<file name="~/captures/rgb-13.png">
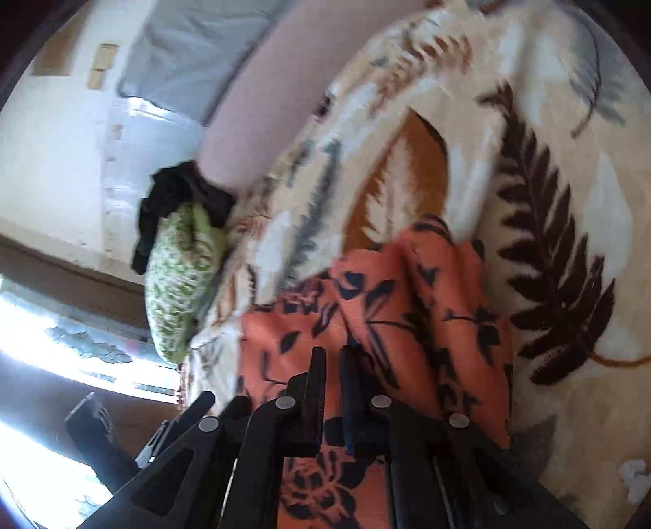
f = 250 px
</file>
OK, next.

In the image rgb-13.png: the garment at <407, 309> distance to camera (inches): 4
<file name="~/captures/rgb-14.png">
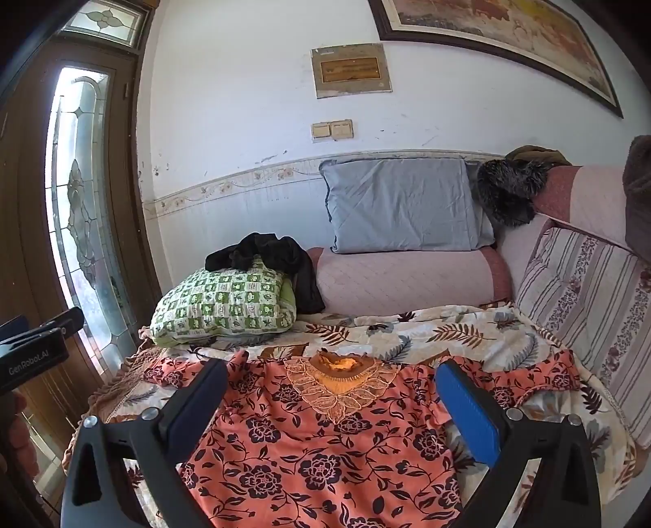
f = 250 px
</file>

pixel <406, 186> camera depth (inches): 33
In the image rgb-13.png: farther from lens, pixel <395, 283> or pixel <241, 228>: pixel <241, 228>
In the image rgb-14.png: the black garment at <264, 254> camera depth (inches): 33
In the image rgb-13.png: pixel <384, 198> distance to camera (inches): 8
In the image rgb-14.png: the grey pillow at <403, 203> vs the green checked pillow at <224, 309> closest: green checked pillow
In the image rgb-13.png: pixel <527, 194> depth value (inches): 4
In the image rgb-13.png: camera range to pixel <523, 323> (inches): 4
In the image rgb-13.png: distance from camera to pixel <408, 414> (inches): 3
